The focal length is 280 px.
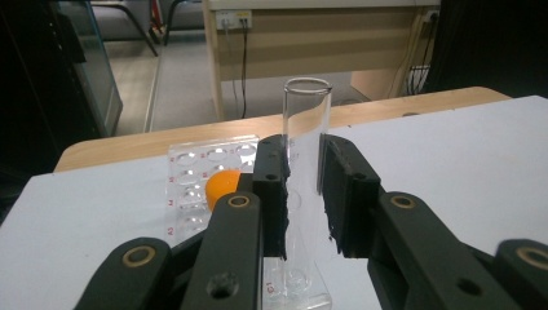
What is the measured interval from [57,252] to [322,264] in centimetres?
22.1

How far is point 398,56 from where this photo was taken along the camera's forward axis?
5.401ft

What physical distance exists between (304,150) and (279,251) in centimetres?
3.3

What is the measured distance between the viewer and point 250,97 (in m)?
2.106

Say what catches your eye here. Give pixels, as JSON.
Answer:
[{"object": "orange-capped tube", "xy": [222, 187]}, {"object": "clear plastic rack", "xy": [194, 160]}]

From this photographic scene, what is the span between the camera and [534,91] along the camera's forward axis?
3.245ft

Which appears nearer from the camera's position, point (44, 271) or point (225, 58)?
point (44, 271)

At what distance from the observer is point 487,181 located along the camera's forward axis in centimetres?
31.7

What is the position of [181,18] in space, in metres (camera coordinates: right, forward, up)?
(-1.089, 3.298, 1.610)

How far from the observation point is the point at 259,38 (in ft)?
4.652

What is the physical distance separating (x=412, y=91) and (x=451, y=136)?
1524 millimetres

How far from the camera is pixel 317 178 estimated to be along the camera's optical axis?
9.3 cm

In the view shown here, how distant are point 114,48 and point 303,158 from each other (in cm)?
395.8

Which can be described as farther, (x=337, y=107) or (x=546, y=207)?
(x=337, y=107)

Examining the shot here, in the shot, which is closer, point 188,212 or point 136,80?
point 188,212

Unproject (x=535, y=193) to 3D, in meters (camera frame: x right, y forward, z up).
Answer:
(0.284, 0.302, -0.041)

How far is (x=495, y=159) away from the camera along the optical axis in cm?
35.3

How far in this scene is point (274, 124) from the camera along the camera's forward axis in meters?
0.451
